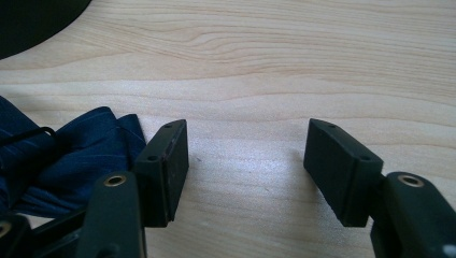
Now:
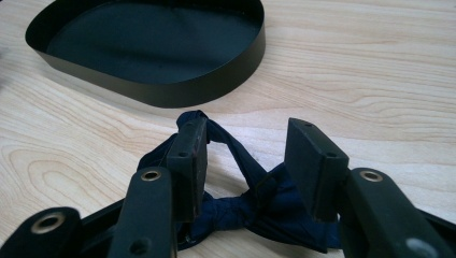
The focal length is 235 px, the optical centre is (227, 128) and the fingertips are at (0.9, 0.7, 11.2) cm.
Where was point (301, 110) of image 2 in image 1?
[130, 55]
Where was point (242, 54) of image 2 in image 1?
out of view
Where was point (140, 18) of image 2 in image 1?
out of view
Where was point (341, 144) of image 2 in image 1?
[171, 87]
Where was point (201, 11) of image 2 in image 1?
out of view
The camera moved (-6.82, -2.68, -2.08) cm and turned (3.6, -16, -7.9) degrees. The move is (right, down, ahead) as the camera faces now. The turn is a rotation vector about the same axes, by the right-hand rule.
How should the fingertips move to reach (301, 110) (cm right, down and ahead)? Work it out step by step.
In image 1: (130, 55)
Lens distortion: small
Corrected for the turn = (130, 55) rotated by (-3.6, 16, 7.9) degrees = (210, 68)
Parallax in x = 210 - 301 = -91 px
Pixels from centre = 210 - 227 = -17 px
Depth = (focal length * move right - pixels from centre * move ahead) / parallax = (235 * (-6.82) - (-17) * (-2.08)) / (-91) = (-1602.7 - 35.36) / (-91) = -1638.06 / (-91) = 18.0 cm
Right of the camera = (x - centre x) * depth / focal length = (301 - 227) * 18.0 / 235 = 5.7 cm
Down from the camera = (y - centre y) * depth / focal length = (110 - 128) * 18.0 / 235 = -1.4 cm
Offset = (right, down, depth) - fingertips = (5.7, -1.4, 18.0) - (0.9, 0.7, 11.2) = (4.8, -2.1, 6.8) cm
Between the fingers? no
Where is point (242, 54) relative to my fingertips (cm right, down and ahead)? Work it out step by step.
In image 1: out of view, so can't triangulate
Estimated depth ~ 18.0 cm
Right of the camera = (x - centre x) * depth / focal length = (242 - 227) * 18.0 / 235 = 1.1 cm
Down from the camera = (y - centre y) * depth / focal length = (54 - 128) * 18.0 / 235 = -5.7 cm
Offset = (right, down, depth) - fingertips = (1.1, -5.7, 18.0) - (0.9, 0.7, 11.2) = (0.2, -6.4, 6.8) cm
Between the fingers? no
